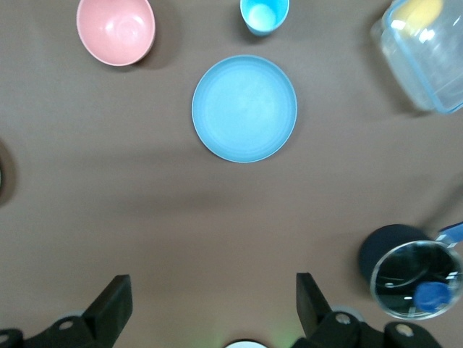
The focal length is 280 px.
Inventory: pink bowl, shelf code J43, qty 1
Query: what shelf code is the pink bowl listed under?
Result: J43
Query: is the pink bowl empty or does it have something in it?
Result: empty
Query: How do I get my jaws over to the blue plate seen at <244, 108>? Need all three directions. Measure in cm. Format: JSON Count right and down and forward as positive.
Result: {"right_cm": 3.7, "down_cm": -14.5, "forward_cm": 40.6}
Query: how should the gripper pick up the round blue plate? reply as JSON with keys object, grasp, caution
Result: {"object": "blue plate", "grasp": "pinch the rim from one side", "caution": "keep it level and don't press down on the centre"}
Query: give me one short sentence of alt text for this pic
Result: A robot gripper's view of a grey-brown surface with a blue plate, a pink bowl, a blue cup and clear containers.
